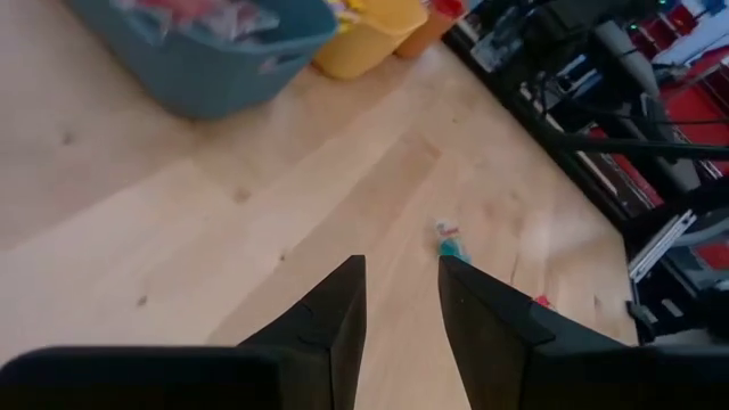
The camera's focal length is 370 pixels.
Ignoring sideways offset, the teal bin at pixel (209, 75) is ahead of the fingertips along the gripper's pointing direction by 5 inches.
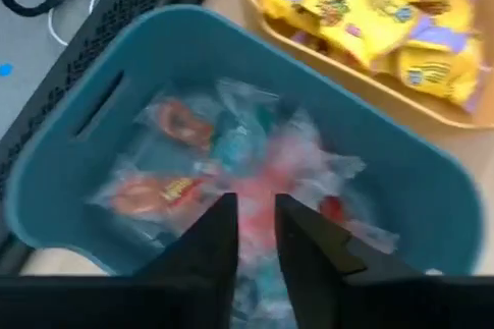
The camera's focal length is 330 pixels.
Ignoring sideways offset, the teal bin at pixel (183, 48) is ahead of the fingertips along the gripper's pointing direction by 4 inches.
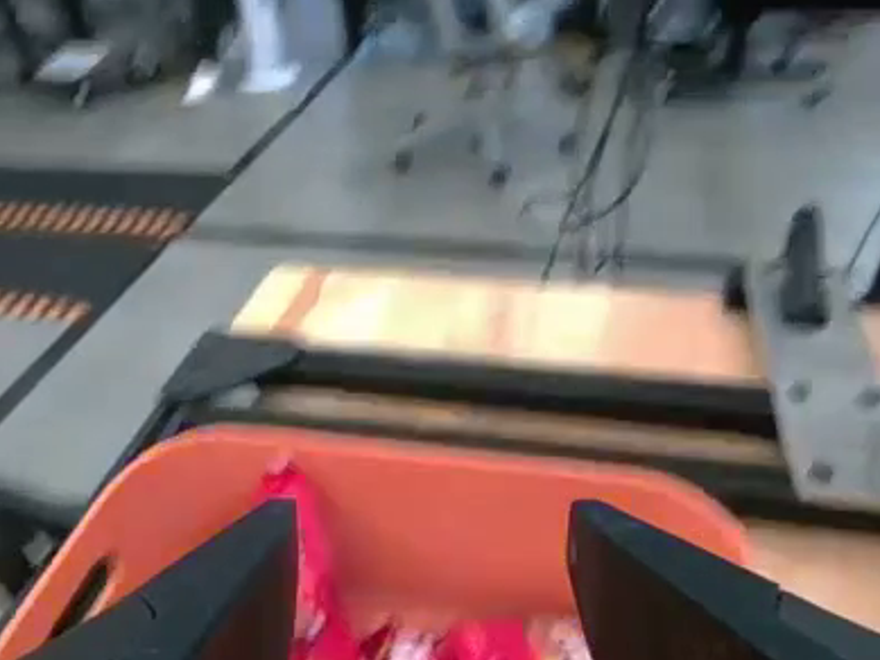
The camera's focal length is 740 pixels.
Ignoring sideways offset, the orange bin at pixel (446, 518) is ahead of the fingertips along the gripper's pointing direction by 5 inches.
